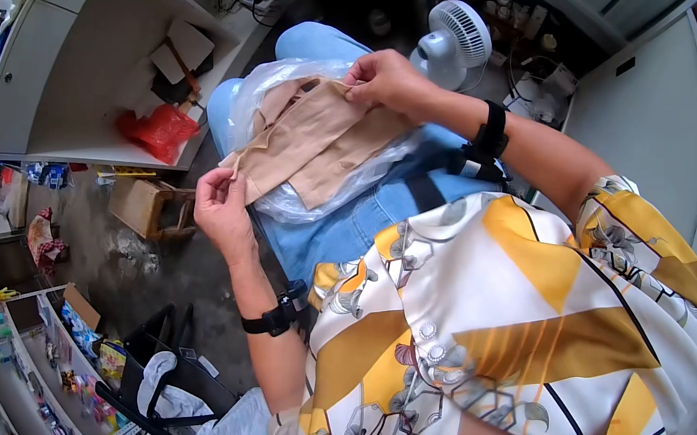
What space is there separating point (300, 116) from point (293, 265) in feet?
0.708

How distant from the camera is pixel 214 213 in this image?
336 mm

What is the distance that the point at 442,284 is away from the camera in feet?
0.769

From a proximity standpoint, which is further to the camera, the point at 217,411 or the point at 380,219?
the point at 217,411

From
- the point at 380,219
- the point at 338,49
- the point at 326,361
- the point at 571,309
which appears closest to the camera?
the point at 571,309

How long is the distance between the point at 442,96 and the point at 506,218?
146 millimetres

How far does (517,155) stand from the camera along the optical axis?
27.6cm

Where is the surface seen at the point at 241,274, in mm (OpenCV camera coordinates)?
(-133, 71, 339)

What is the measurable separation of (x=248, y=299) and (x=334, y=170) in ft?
0.690

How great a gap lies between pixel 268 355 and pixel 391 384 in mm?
205

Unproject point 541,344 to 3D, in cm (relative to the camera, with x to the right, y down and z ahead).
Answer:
(13.1, 8.3, 14.7)

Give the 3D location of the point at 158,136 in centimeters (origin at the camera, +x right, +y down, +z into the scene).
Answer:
(-74.1, -32.5, 93.3)

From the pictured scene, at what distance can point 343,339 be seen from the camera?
25.1 centimetres

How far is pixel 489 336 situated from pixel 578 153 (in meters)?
0.222

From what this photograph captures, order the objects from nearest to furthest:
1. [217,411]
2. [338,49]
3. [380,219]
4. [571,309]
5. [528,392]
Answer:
1. [528,392]
2. [571,309]
3. [380,219]
4. [338,49]
5. [217,411]

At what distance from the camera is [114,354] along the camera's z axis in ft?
4.277

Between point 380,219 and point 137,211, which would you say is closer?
point 380,219

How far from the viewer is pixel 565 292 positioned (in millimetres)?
159

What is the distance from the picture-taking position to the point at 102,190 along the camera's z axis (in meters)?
1.410

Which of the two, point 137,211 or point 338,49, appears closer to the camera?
point 338,49

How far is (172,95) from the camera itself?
101.9 centimetres

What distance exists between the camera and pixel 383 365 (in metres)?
0.217

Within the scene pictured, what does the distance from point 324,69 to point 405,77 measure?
108mm
